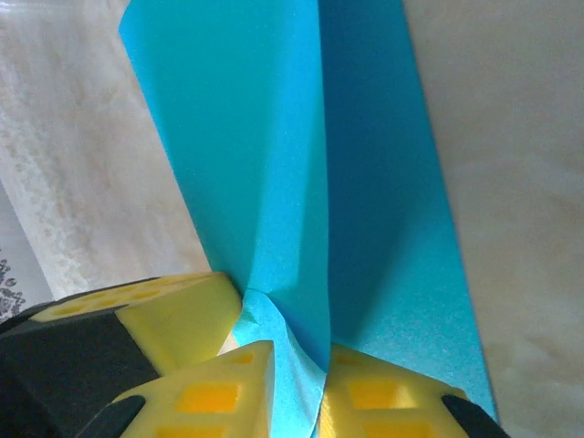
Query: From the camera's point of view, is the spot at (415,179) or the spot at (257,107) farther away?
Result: The spot at (257,107).
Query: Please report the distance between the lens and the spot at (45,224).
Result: 401 mm.
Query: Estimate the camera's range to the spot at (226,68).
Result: 95 mm.
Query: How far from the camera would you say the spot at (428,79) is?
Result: 62 mm.
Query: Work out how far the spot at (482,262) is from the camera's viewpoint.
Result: 66 mm.
